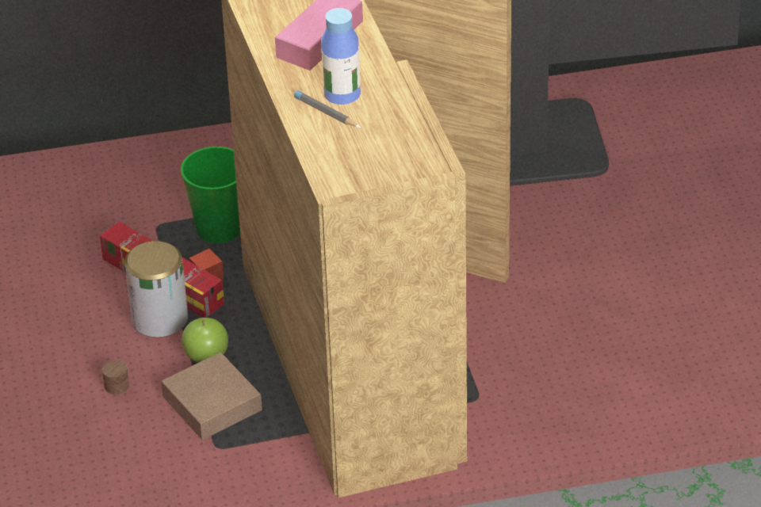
* **depth at the pencil seen at (324, 108):** 3.04 m
* **camera depth of the spot at (533, 100):** 3.64 m
* **more distant: the cup seen at (212, 193) or the bottle seen at (340, 59):** The cup
